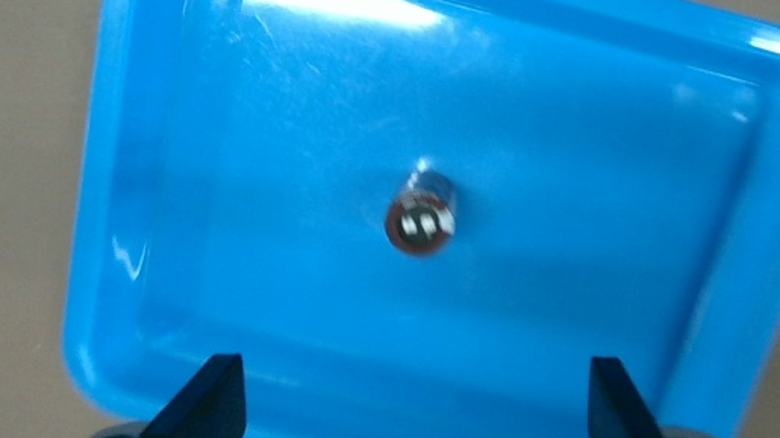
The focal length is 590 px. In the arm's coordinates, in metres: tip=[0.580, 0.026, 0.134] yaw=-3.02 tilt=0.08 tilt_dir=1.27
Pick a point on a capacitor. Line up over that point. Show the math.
Capacitor: pixel (420, 215)
Going straight down, the gripper lands at: (442, 244)
Error right in the image: about -0.007 m
Error up in the image: about 0.026 m
Image right, in the arm's axes = (cos(yaw), sin(yaw)) = (cos(-3.02), sin(-3.02)) = (-0.993, -0.121)
Image up, in the arm's axes = (-sin(yaw), cos(yaw)) = (0.121, -0.993)
Move = error right * image right + error up * image up = -0.007 * (-0.993, -0.121) + 0.026 * (0.121, -0.993) = (0.010, -0.025) m
Goal = tip + move = (0.580, 0.026) + (0.010, -0.025) = (0.590, 0.001) m
Distance to move = sqrt(0.010^2 + (-0.025)^2) = 0.027 m
Lined up to begin with (within 0.02 m)? 0.027 >= 0.02, so no
